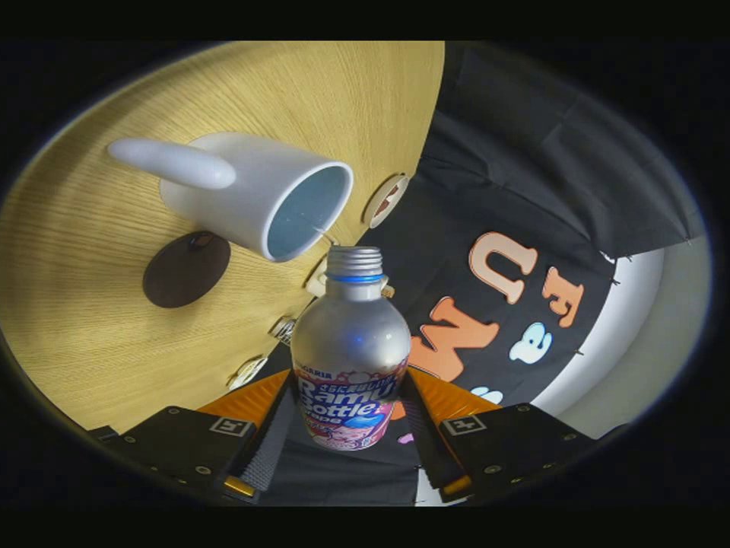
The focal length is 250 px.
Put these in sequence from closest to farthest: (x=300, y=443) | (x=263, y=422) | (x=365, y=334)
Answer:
1. (x=263, y=422)
2. (x=365, y=334)
3. (x=300, y=443)

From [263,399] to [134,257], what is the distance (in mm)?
141

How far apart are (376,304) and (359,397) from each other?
0.184 feet

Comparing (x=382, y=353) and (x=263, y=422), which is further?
(x=382, y=353)

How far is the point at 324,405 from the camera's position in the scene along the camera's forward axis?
112 mm

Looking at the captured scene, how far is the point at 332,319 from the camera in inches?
4.33

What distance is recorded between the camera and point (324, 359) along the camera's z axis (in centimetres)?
10.5

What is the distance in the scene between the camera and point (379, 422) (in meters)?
0.12

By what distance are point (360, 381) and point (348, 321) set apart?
0.03 m

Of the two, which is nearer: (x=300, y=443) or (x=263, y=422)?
(x=263, y=422)

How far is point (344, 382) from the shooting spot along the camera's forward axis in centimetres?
10.5

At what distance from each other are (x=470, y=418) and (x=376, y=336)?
61mm

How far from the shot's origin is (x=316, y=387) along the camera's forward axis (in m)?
0.11

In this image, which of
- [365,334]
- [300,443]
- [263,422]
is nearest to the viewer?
[263,422]

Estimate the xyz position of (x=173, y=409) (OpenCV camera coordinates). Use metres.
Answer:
(-0.076, 0.064, 0.060)

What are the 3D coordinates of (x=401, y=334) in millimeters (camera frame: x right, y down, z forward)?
(18, 34, 117)

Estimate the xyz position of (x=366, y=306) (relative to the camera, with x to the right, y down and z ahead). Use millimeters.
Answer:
(1, 17, 114)

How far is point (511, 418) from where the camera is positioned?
2.61 inches

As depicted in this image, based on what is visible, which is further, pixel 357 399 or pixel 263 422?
pixel 357 399

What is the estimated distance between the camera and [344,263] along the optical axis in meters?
0.11

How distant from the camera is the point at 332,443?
4.76 inches

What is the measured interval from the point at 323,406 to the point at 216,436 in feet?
0.22

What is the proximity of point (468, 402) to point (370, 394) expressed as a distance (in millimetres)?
50
